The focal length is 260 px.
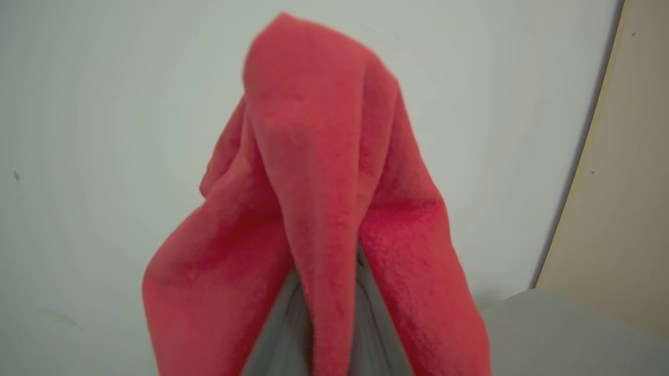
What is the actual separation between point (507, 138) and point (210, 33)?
0.554 meters

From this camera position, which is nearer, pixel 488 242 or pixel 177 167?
pixel 177 167

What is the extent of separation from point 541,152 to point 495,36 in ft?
0.950

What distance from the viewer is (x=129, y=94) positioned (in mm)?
238

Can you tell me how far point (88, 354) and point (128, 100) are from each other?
294mm

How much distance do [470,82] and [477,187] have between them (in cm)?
20.1

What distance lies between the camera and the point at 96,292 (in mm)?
270

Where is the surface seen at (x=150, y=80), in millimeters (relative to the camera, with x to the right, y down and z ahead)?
(-179, -125, 243)

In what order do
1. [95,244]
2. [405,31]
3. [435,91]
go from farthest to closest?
[435,91], [405,31], [95,244]

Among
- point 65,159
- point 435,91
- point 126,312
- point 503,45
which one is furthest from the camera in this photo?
point 503,45

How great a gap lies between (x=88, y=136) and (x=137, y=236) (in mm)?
109

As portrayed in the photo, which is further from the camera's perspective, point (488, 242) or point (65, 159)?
point (488, 242)

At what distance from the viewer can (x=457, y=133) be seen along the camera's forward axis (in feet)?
1.474

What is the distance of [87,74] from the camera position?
219mm

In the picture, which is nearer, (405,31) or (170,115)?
(170,115)

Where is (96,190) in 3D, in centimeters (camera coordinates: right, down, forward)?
(-23.7, -1.8, 24.6)

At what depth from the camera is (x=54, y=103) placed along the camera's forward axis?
0.214 meters

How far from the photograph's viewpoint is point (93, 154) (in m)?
0.237

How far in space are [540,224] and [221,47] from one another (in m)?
0.817

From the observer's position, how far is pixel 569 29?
56.4 centimetres

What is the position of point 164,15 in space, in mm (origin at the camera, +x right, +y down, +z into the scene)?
(-161, -184, 233)

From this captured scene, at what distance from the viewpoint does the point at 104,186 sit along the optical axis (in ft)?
0.813

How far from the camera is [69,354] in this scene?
27.2cm
